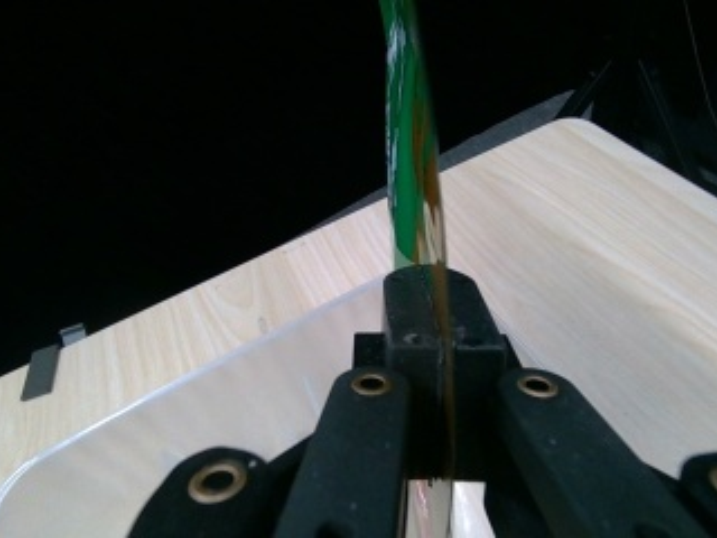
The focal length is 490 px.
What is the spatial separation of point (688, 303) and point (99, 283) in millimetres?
895

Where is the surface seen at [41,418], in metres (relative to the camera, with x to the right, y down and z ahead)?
(-0.224, 0.106, 0.351)

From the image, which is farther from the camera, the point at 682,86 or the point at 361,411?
the point at 682,86

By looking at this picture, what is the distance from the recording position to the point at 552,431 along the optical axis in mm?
60

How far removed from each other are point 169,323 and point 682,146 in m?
1.315

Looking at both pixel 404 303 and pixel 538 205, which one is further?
pixel 538 205

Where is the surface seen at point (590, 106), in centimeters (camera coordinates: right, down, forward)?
(63.0, -44.1, 129.4)

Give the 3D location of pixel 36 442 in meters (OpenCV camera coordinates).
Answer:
(-0.219, 0.119, 0.339)

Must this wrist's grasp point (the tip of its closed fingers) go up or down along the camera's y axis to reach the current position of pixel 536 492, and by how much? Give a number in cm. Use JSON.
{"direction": "down", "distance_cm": 2.0}

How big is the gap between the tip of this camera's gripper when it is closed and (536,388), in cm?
4.4

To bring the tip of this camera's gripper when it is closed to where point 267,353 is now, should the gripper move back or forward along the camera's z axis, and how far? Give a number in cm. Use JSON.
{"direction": "forward", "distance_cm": 13.5}

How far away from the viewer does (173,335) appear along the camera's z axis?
14.91 inches

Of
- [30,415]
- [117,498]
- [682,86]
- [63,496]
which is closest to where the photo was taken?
[63,496]

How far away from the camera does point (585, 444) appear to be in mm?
57

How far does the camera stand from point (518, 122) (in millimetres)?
1214

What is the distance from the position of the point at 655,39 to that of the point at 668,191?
3.226ft

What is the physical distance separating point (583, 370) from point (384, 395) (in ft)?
0.877

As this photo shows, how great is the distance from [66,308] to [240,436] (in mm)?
778

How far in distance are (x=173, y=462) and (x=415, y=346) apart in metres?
0.233

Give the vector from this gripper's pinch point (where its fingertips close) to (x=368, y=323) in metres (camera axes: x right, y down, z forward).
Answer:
(-0.007, 0.023, 0.156)

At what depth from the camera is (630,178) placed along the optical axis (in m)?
0.394

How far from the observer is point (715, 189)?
47.14 inches

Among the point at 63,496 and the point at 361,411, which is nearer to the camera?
the point at 361,411

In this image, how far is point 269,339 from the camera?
242 millimetres

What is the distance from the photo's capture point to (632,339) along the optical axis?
301 millimetres

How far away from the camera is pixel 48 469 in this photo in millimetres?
225

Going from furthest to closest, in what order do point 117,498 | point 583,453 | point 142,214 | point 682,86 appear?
point 682,86, point 142,214, point 117,498, point 583,453
